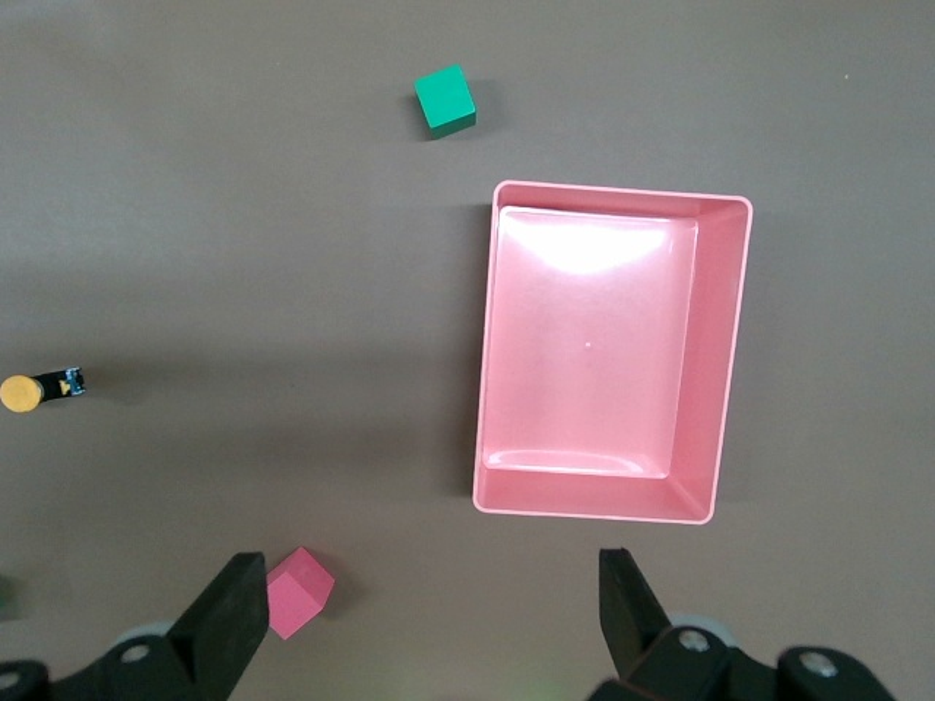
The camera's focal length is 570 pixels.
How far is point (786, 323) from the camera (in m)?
0.64
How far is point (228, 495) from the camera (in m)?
0.67
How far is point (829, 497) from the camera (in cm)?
66.7
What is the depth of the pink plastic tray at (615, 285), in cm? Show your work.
True span ≈ 32.8 cm
Edge pixels: (601, 517), (623, 190)
Span in pixels = √((623 − 601)² + (517 − 190)²) = 328 px
Depth = focal length × true span ÷ span in pixels = 570 × 32.8 ÷ 328 = 57.0 cm
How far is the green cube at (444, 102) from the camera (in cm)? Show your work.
True span ≈ 4.9 cm
Edge pixels: (422, 110), (469, 93)
Span in pixels = √((469 − 422)² + (110 − 93)²) = 50 px
Depth = focal length × true span ÷ span in pixels = 570 × 4.9 ÷ 50 = 55.9 cm
